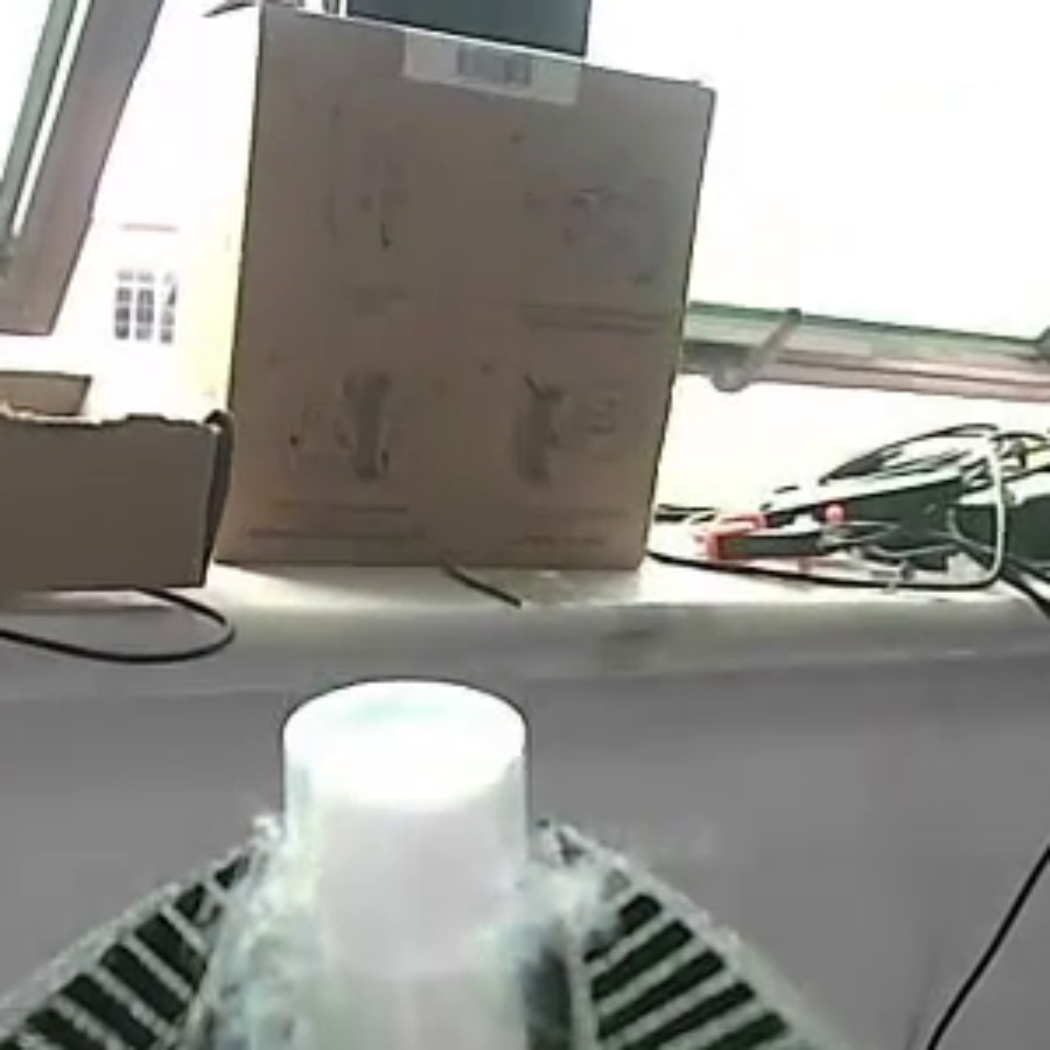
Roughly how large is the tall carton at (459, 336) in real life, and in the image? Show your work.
Real size ~ 18.6 cm
Endpoints: (438, 565), (488, 42)
Size in pixels = sqrt((488 - 438)**2 + (565 - 42)**2) = 525 px
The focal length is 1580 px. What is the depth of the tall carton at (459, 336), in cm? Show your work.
Depth = focal length * real size / size in pixels = 1580 * 18.6 / 525 = 56.0 cm
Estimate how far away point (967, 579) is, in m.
0.71
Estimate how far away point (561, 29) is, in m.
0.71
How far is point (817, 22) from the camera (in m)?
1.00
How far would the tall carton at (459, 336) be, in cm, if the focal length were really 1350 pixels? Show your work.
Depth = focal length * real size / size in pixels = 1350 * 18.6 / 525 = 47.8 cm
